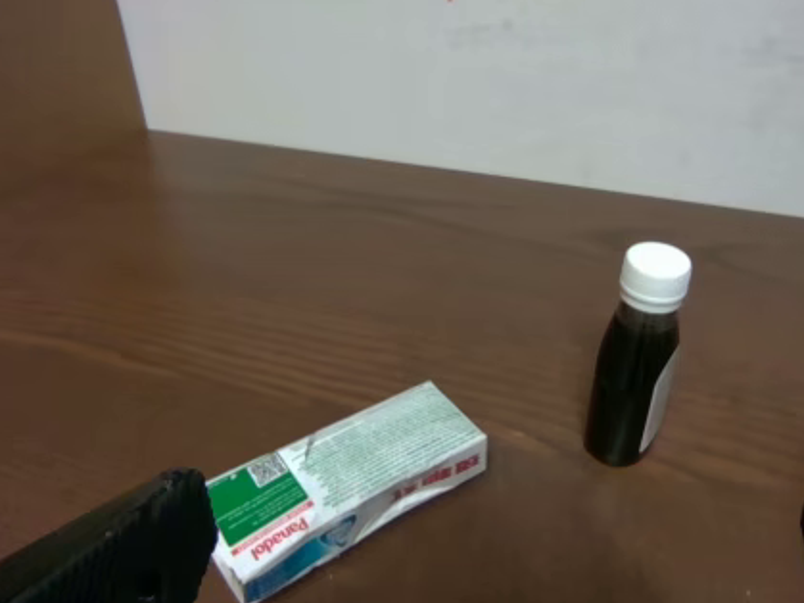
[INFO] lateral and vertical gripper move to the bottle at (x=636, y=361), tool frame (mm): right: 66 and down: 90
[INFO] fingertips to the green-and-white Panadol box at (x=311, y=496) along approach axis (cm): 11.9
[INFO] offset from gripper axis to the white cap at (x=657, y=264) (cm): right: 7.1 and down: 4.3
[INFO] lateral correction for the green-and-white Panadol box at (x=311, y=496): left
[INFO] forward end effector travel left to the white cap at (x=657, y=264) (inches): 6.9
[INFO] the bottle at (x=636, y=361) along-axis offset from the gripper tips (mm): 170
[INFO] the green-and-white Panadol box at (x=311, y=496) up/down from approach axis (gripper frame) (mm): down: 122
